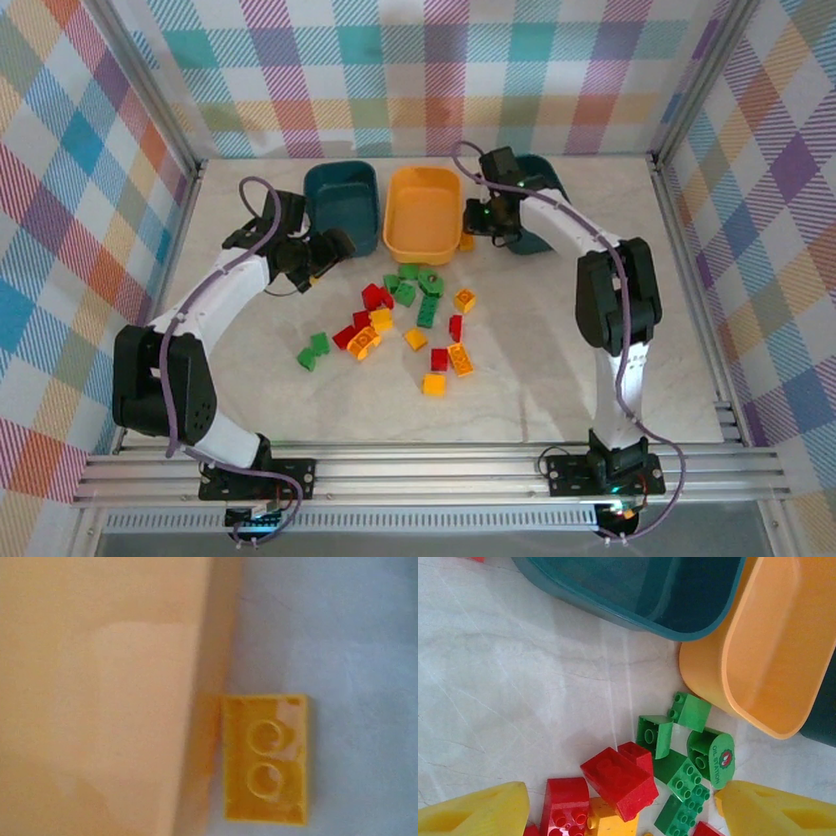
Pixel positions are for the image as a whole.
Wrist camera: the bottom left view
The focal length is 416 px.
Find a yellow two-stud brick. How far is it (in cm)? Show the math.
Position in the image: (267, 758)
Edge pixels: (266, 695), (266, 822)
Size in the image = 822 − 695 = 127 px
Actual size ≈ 5.0 cm
Distance = focal length × actual size / size in the image = 416 × 5.0 / 127 = 16.4 cm
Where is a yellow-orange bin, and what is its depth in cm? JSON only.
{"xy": [67, 675], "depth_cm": 20.2}
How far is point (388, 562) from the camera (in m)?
0.16
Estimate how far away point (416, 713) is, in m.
0.16
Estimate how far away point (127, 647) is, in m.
0.19
